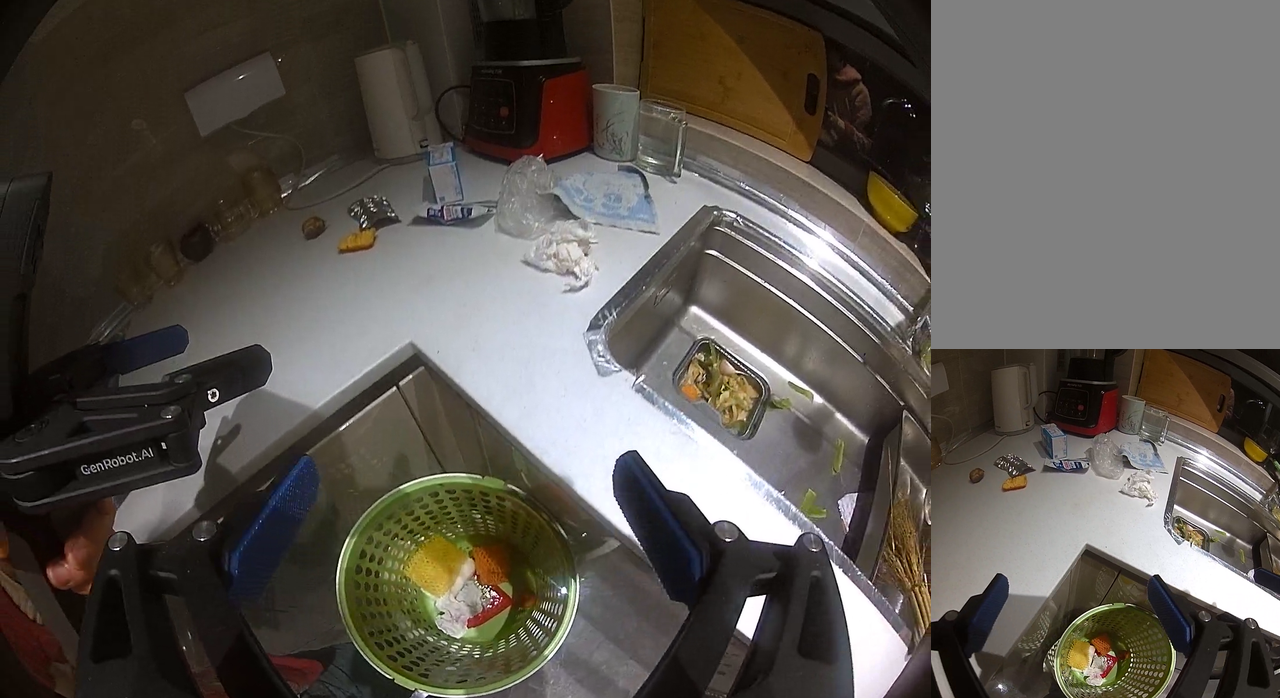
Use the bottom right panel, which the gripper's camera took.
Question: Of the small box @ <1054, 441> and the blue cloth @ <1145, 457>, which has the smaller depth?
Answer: The small box

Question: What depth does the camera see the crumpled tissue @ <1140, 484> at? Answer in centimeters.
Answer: Approx. 39.0 centimeters

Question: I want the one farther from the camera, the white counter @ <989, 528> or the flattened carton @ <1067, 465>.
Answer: The flattened carton

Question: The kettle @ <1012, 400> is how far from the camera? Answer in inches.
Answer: Approx. 17.4 inches

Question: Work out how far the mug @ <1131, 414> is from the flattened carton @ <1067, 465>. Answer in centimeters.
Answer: Approx. 34.1 centimeters

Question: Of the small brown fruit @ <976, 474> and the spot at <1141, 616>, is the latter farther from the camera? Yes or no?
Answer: Yes

